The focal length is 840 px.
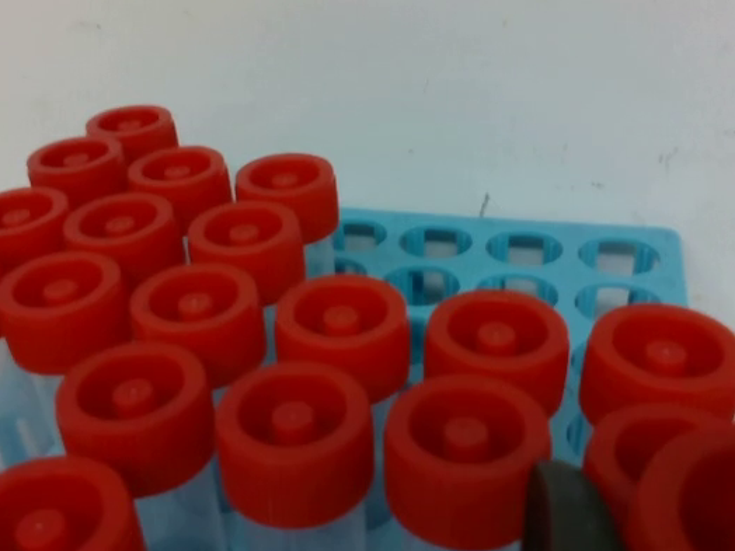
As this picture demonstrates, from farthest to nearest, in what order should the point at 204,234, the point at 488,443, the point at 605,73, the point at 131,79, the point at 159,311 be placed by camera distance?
the point at 131,79
the point at 605,73
the point at 204,234
the point at 159,311
the point at 488,443

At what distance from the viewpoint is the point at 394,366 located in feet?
0.57

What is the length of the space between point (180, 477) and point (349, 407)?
0.114ft

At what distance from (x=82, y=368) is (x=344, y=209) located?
6.92 inches

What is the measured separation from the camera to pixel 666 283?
0.887 ft

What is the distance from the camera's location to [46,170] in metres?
0.23

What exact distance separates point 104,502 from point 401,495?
1.88 inches

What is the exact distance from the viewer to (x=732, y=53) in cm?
27.5

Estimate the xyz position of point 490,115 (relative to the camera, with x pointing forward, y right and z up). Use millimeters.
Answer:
(301, 43, 56)

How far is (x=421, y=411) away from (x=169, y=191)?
0.353 ft

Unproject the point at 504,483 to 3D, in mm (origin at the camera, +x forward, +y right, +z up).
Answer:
(134, 21, -33)

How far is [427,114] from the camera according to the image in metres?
0.30

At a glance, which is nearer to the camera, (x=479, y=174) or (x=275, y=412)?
(x=275, y=412)

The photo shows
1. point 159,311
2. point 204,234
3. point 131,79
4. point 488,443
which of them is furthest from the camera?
point 131,79

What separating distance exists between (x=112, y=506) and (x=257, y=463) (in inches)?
0.92

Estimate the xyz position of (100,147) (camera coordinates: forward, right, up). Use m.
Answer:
(0.252, -0.080, 0.038)

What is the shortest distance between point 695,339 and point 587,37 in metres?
0.15

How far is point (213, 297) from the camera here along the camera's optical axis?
18.9 centimetres

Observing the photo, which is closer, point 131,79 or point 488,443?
point 488,443

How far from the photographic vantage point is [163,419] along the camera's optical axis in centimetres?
15.0

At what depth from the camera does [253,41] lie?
305 millimetres

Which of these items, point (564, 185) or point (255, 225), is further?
point (564, 185)

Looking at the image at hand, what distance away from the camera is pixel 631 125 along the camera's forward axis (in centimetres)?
29.2
